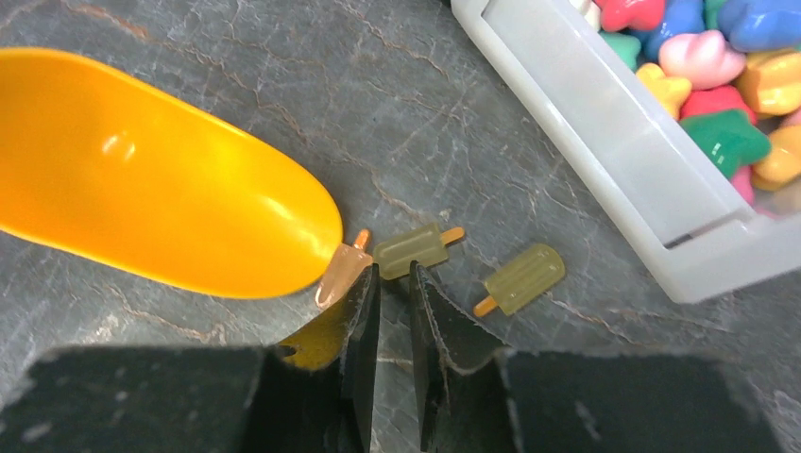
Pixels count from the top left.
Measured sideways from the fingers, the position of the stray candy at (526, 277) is 0.046 m right.
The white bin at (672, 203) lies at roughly 0.106 m from the camera.
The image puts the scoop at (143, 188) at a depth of 0.144 m.
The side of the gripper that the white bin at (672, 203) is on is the right.
